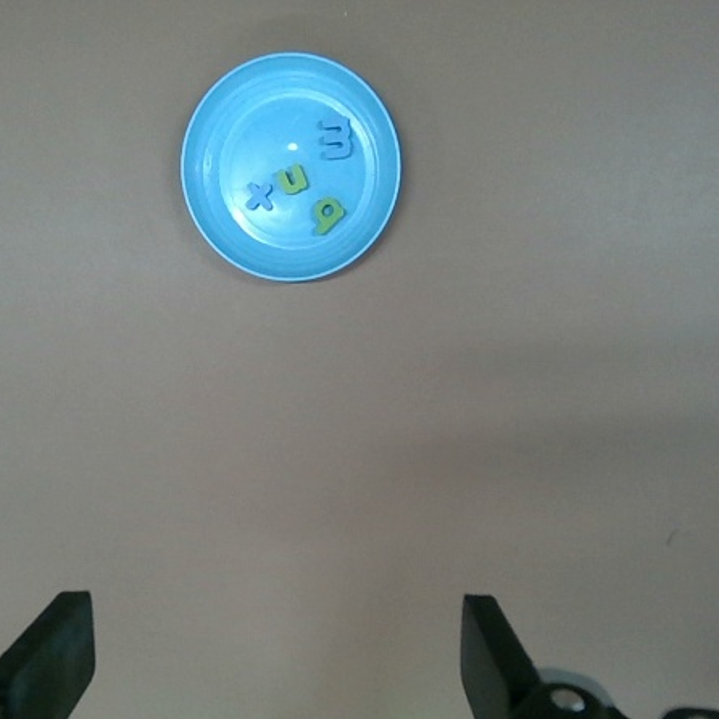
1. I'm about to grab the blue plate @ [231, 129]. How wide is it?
The real width of the blue plate @ [231, 129] is roughly 201 mm.
